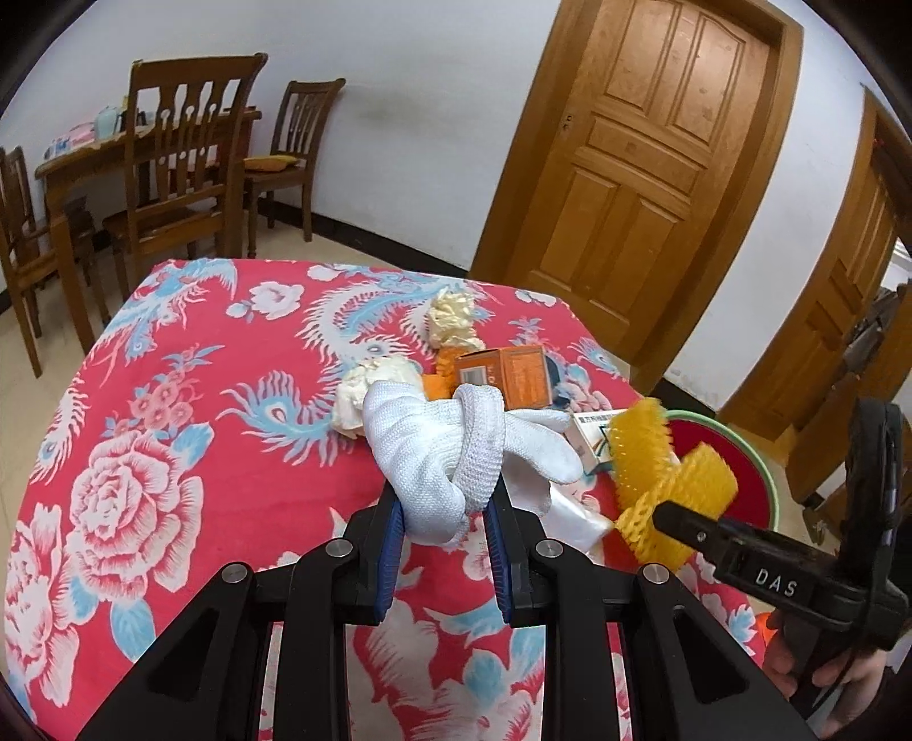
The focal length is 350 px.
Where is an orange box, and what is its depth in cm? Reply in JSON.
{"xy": [517, 371], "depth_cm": 22.3}
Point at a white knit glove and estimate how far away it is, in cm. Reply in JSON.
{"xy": [442, 454], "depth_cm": 11.0}
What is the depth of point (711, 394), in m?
1.261
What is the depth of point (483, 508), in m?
0.105
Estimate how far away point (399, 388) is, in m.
0.130
